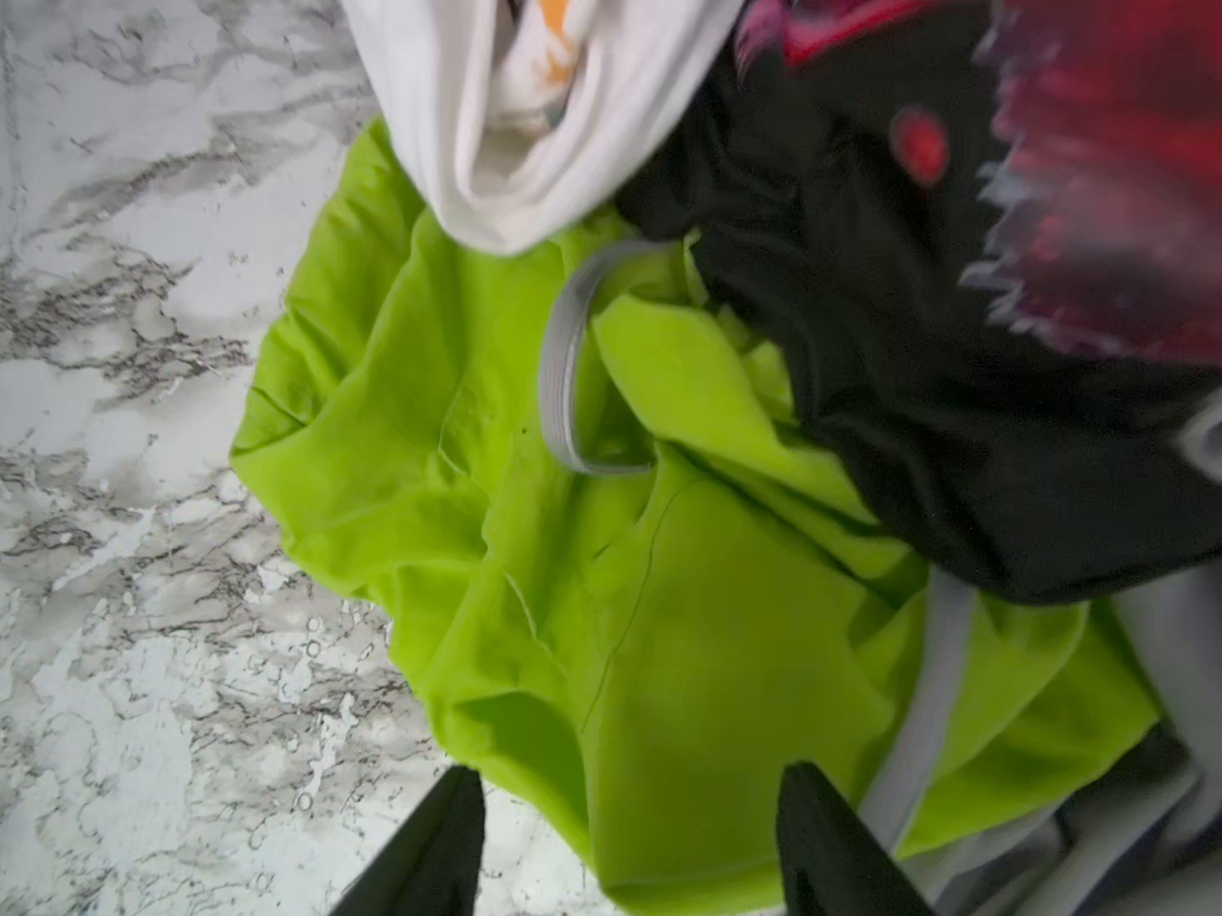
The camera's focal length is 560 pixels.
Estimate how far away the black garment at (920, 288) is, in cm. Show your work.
Physical size ≈ 10.7 cm
Edge pixels: (768, 53), (1116, 589)
Size in pixels = √((1116 - 768)² + (589 - 53)²) = 639 px
Depth = focal length · physical size / size in pixels = 560 · 10.7 / 639 = 9.4 cm
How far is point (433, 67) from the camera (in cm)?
9.7
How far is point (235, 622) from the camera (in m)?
0.21
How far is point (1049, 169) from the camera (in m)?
0.08
